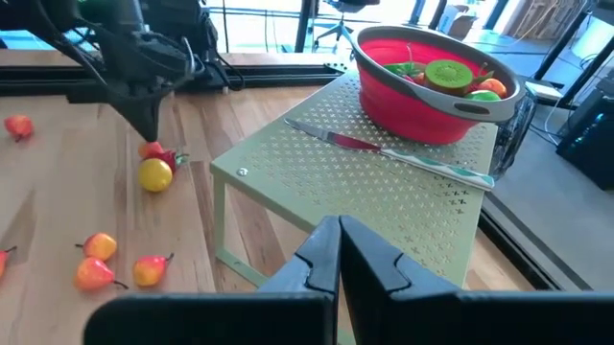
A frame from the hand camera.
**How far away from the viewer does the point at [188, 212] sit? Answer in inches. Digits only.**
16.4

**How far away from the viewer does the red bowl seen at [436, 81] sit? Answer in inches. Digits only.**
12.6

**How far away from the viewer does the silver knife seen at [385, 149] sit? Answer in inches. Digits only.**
13.3

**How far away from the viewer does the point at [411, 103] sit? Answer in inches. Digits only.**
11.8

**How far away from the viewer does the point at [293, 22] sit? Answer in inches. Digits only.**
133.4

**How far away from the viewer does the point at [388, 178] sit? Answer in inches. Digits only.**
12.1

